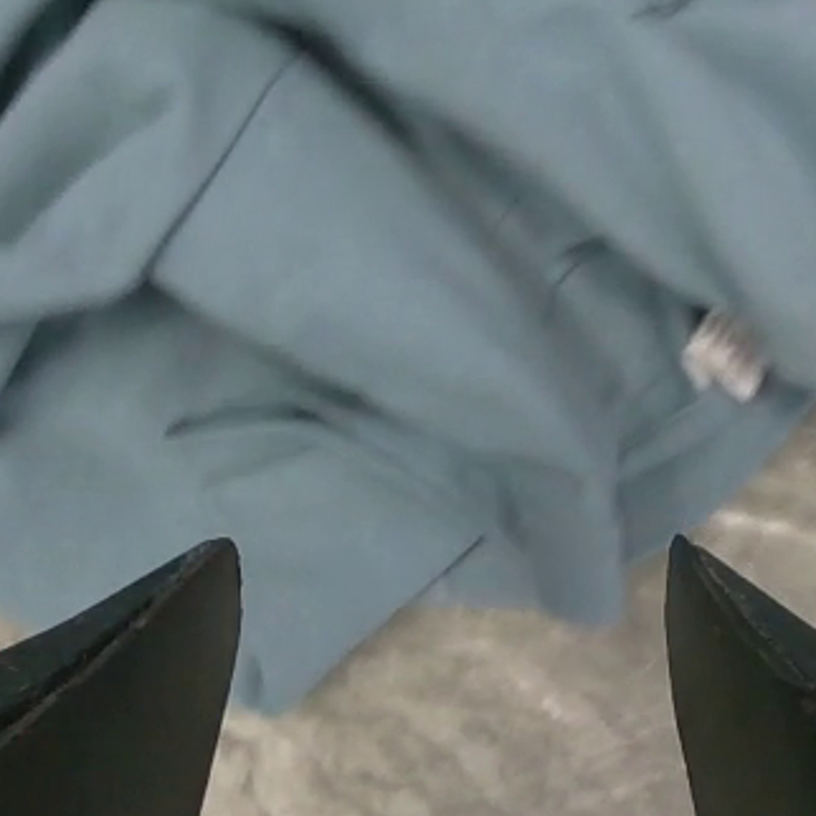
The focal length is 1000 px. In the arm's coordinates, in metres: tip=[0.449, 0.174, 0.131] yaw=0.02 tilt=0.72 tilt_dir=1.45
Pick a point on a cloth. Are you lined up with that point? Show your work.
Cloth: pixel (140, 198)
Going straight down, the gripper lands at: (418, 445)
Error right in the image ≈ -0.057 m
Error up in the image ≈ 0.058 m
Image right, in the arm's axes = (cos(yaw), sin(yaw)) = (cos(0.02), sin(0.02)) = (1.000, 0.020)
Image up, in the arm's axes = (-sin(yaw), cos(yaw)) = (-0.020, 1.000)
Move = error right * image right + error up * image up = -0.057 * (1.000, 0.020) + 0.058 * (-0.020, 1.000) = (-0.058, 0.057) m
Target = tip + move = (0.449, 0.174) + (-0.058, 0.057) = (0.391, 0.231) m
Length of the move = sqrt((-0.058)^2 + 0.057^2) = 0.081 m
Lined up (within 0.02 m)? 0.081 >= 0.02, so no
